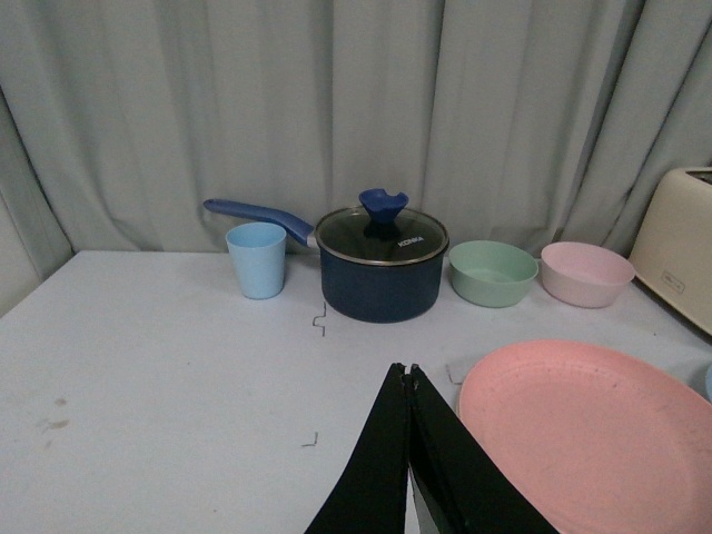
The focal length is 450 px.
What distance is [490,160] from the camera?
22.96 inches

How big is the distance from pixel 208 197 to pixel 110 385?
283mm

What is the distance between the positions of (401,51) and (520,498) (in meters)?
0.533

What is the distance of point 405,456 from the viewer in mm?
71

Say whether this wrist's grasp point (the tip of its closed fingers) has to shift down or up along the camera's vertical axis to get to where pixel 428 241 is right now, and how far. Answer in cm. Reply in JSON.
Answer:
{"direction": "up", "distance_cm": 5.9}

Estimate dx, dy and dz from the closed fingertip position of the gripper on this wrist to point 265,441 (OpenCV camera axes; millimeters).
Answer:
(-90, 129, 295)

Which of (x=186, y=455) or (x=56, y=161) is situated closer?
(x=186, y=455)

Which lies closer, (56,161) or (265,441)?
(265,441)

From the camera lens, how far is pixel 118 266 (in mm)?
650

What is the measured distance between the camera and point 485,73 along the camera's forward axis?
52.2 centimetres

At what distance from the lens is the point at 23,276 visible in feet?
1.931

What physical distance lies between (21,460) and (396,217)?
0.457 meters

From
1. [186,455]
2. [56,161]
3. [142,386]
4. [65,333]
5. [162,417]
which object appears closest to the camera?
[186,455]

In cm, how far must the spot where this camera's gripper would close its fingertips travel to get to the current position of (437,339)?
43.7

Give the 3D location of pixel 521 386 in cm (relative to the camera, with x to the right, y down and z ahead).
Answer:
(16.5, 11.3, 44.3)

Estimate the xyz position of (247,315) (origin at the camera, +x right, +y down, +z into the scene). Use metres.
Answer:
(-0.136, 0.053, 0.559)

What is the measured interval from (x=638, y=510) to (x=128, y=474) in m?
0.407

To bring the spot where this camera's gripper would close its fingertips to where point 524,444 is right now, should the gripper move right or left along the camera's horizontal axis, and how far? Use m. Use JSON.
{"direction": "right", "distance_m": 0.138}

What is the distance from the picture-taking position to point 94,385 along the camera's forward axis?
17.86 inches

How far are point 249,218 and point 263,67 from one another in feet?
0.632

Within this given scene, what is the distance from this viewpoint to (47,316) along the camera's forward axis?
1.803 ft

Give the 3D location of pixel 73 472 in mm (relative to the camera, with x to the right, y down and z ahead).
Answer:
(-237, 167, 369)

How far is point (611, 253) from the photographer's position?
24.67 inches

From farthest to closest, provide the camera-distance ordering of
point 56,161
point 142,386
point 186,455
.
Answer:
point 56,161
point 142,386
point 186,455

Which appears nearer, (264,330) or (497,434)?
(497,434)

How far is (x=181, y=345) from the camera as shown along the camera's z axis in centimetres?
50.9

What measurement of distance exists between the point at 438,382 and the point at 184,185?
0.423 m
